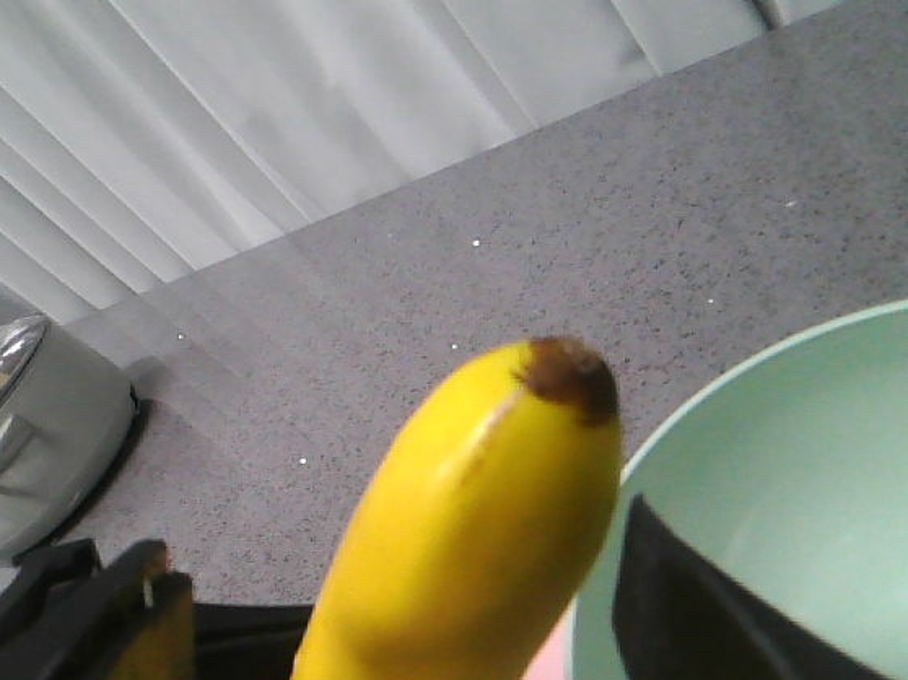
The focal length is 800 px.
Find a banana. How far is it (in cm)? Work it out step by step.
Pixel: (469, 549)
Endpoints: (352, 519), (547, 631)
Apparent size = √((547 - 352)² + (631 - 519)²) = 225 px
Real size ≈ 3.2 cm
Depth = focal length × real size / apparent size = 800 × 3.2 / 225 = 11.4 cm
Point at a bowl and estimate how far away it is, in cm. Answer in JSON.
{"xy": [775, 472], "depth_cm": 28.7}
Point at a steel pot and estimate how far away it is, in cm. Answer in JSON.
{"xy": [17, 418], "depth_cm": 77.2}
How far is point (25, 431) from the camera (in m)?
0.778
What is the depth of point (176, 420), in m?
0.824
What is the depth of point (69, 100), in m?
0.919
